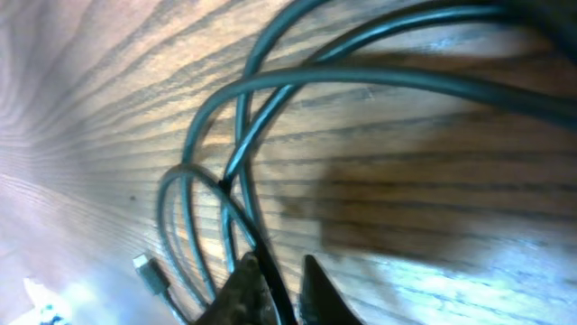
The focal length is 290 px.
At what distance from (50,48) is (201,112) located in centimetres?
11.3

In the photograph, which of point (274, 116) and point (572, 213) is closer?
point (572, 213)

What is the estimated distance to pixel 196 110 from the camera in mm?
109

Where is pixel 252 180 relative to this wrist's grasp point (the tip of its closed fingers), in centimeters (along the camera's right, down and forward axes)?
(-1.2, -2.8, 1.3)

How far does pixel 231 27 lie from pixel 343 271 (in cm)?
8.7

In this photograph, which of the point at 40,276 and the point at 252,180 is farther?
the point at 40,276

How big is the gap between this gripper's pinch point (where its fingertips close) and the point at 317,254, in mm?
16

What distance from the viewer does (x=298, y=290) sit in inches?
4.76

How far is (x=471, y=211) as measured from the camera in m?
0.070

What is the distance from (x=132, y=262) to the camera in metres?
0.224

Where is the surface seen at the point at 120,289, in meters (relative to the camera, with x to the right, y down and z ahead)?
(-0.157, 0.122, 0.276)

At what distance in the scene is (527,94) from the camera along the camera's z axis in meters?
0.055

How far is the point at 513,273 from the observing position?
7.1cm

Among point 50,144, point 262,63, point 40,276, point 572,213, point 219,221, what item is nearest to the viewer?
point 572,213

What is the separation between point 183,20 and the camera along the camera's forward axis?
0.094 meters

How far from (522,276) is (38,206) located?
416 mm

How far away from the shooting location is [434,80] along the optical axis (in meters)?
0.061

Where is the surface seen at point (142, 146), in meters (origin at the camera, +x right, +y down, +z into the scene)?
(-0.070, -0.007, 0.142)

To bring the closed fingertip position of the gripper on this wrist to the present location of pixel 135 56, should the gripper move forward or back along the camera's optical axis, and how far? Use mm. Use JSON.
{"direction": "forward", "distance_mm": 21}

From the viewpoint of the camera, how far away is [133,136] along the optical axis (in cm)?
14.2

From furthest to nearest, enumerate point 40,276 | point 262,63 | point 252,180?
point 40,276 > point 252,180 > point 262,63

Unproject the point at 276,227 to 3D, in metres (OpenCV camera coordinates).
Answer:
(-0.004, 0.026, 0.112)

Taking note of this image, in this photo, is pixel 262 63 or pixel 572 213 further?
pixel 262 63

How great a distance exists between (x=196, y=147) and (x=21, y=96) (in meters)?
0.179

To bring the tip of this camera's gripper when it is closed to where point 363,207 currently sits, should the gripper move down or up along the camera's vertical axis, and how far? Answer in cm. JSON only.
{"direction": "up", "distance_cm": 2.1}

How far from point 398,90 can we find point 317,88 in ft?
0.069

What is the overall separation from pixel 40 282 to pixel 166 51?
0.755 m
